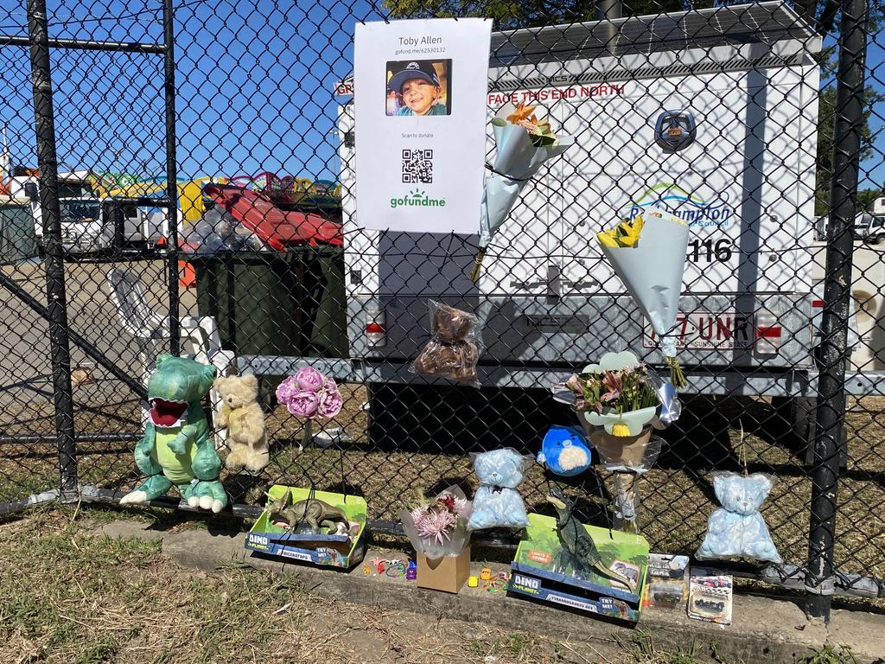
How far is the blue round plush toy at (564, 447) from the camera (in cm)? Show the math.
Opposite edges: (536, 457), (592, 457)
Real span ≈ 20.8 cm
Span in pixels = 592 − 536 = 56 px
Focal length ≈ 700 px
Distance = focal length × real span / span in pixels = 700 × 20.8 / 56 = 260.0 cm
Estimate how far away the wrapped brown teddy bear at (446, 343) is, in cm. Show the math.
Opposite edges: (462, 310), (445, 378)
Real span ≈ 30.8 cm
Span in pixels = √((462 − 445)² + (378 − 310)²) = 70 px
Distance = focal length × real span / span in pixels = 700 × 30.8 / 70 = 308.0 cm
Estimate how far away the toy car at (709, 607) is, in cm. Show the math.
Opposite edges: (694, 605), (724, 608)
Real span ≈ 11.1 cm
Span in pixels = √((724 − 694)² + (608 − 605)²) = 30 px
Distance = focal length × real span / span in pixels = 700 × 11.1 / 30 = 259.0 cm
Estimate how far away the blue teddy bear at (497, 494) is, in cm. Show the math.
Opposite edges: (497, 448), (497, 527)
Real span ≈ 30.2 cm
Span in pixels = 527 − 448 = 79 px
Distance = focal length × real span / span in pixels = 700 × 30.2 / 79 = 267.6 cm
